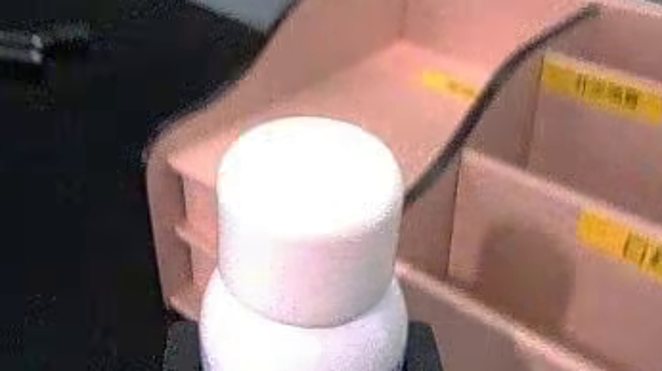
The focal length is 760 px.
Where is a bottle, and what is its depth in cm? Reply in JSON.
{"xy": [301, 326], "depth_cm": 12.8}
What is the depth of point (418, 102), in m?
0.370
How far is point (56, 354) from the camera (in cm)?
34.2
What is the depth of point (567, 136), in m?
0.318
